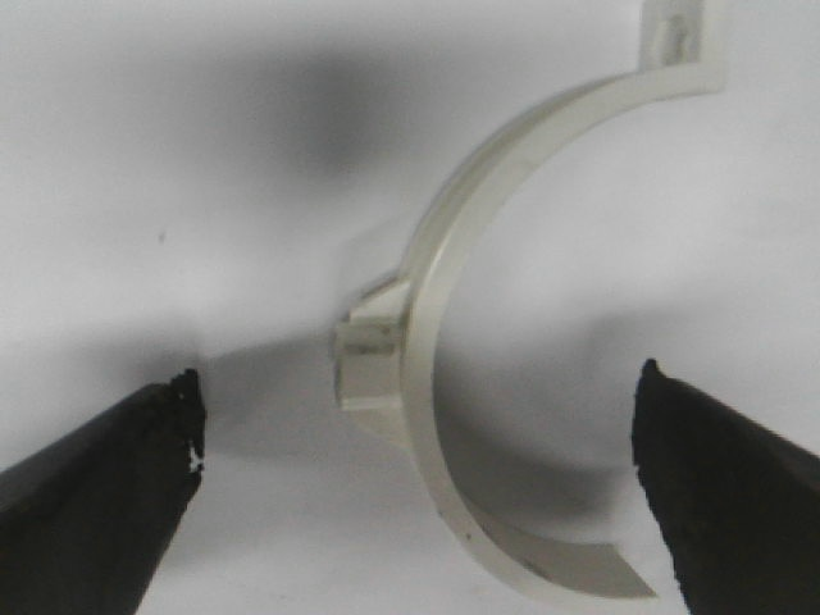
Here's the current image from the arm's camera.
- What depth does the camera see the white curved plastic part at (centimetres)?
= 12.9
